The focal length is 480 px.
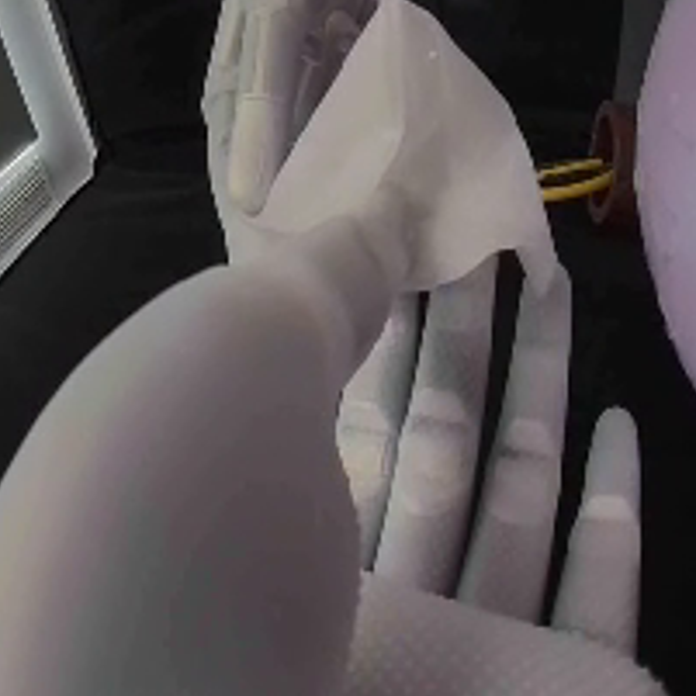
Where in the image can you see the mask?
[410,157]

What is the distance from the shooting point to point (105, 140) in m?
1.515

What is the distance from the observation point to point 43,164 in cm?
129.0

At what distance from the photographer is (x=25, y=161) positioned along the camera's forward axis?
1.223m

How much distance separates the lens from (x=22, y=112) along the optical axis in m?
1.169

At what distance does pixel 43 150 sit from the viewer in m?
1.277

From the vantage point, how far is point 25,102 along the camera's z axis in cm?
117.6

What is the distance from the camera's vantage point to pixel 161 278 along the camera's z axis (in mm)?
1023
